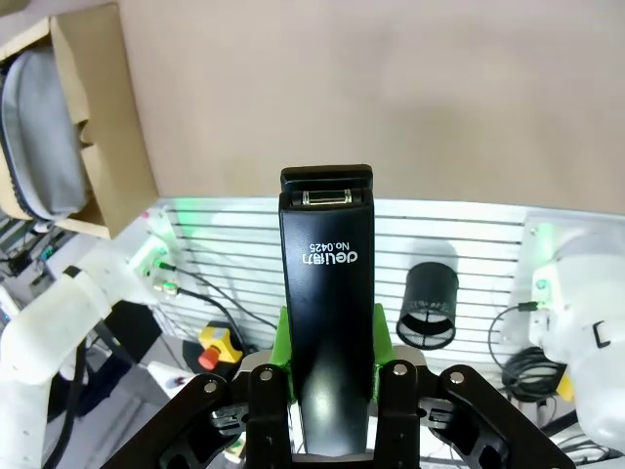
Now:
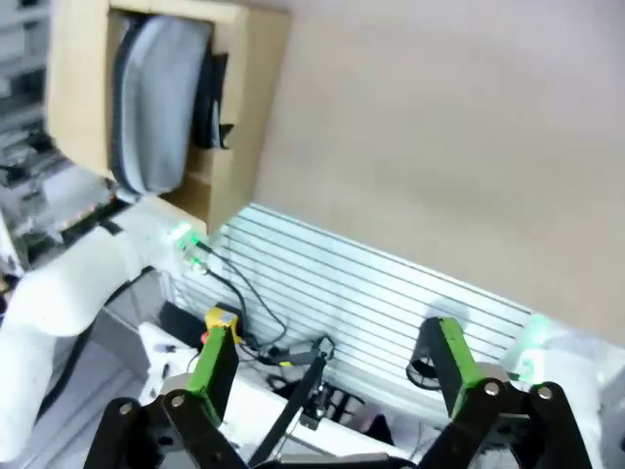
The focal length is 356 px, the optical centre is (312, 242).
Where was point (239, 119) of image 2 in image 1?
[90, 113]
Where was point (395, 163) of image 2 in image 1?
[256, 91]
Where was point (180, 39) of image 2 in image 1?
[41, 68]
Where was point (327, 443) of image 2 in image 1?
hidden
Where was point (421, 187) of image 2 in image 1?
[291, 103]
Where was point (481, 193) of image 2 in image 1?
[358, 80]
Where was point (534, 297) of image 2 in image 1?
[491, 186]
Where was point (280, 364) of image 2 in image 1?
hidden
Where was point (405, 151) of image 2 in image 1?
[259, 73]
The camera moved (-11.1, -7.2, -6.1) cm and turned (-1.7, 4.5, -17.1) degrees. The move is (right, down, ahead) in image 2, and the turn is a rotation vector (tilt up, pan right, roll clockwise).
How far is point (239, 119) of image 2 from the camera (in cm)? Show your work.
Same point in image 1: (90, 113)
Lens distortion: too large to triangulate
Estimated depth ≈ 31.7 cm
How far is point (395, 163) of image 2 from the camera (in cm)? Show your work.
Same point in image 1: (256, 91)
Lens distortion: too large to triangulate
Estimated depth ≈ 33.9 cm
